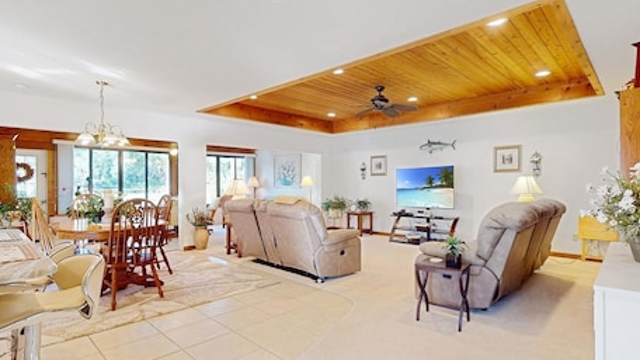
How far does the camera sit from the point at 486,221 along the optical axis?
9.85 ft

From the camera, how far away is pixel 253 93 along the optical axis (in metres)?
4.95

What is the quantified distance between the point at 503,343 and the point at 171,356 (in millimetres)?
2368

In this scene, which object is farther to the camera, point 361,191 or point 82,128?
point 361,191

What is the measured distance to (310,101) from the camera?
6516mm

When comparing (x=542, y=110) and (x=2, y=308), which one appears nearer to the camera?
(x=2, y=308)

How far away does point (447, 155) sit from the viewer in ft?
22.4

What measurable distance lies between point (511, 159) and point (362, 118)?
3.29 meters

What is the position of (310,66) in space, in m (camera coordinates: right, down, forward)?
(-0.08, -1.19, 3.76)

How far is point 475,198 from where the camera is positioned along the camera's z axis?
6354 millimetres

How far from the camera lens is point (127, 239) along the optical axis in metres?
3.84

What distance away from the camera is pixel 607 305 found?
1.15m

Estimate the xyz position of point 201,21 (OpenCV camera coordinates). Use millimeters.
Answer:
(-881, -1194, 2785)

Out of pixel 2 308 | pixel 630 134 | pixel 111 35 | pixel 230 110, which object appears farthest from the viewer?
pixel 230 110

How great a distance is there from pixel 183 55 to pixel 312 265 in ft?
8.58

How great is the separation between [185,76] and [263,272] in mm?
2597

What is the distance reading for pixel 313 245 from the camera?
13.7ft

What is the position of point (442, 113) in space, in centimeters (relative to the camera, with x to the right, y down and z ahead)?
(236, -126, 657)

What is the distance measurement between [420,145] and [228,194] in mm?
4661

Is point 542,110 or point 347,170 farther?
point 347,170

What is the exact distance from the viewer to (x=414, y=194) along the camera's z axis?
7.25 m

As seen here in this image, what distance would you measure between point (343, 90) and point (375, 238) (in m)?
3.39

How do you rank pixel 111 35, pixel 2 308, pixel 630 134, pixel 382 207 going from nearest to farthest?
pixel 2 308
pixel 630 134
pixel 111 35
pixel 382 207
